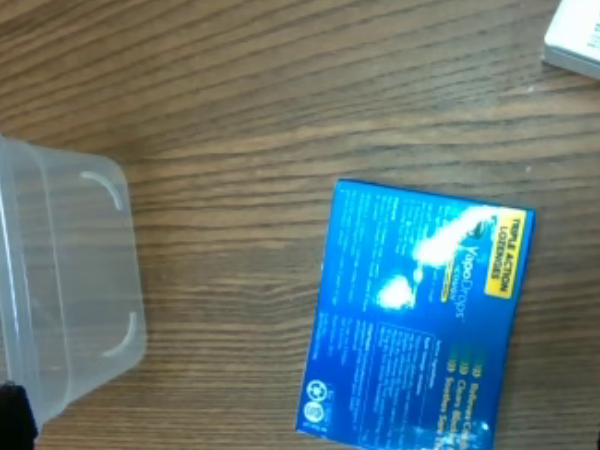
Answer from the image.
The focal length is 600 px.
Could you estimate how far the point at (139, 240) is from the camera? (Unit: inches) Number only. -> 12.5
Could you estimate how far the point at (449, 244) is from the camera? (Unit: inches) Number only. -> 9.4
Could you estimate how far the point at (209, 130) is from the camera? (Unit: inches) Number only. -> 11.9
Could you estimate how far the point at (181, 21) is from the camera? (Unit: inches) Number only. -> 12.0
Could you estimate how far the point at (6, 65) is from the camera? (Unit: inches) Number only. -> 13.4
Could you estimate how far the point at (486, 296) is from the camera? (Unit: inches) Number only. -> 9.2
